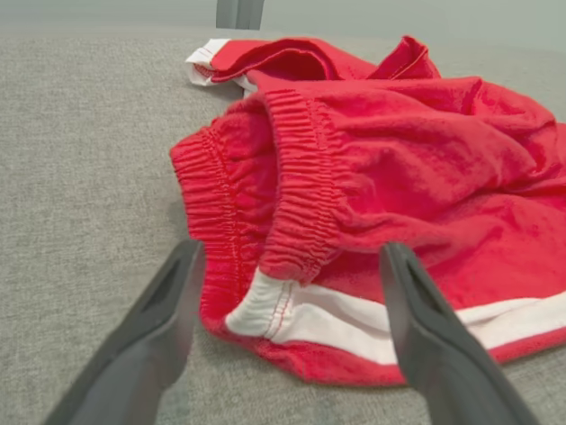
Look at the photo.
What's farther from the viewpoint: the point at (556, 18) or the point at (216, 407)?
The point at (556, 18), it's more distant.
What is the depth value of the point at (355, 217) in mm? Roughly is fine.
About 126 mm.
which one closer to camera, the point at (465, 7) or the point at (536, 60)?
The closer one is the point at (536, 60).
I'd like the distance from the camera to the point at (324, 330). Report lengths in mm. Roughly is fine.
Estimated at 140 mm.
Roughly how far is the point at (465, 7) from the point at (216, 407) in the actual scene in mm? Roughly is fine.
They're about 849 mm apart.
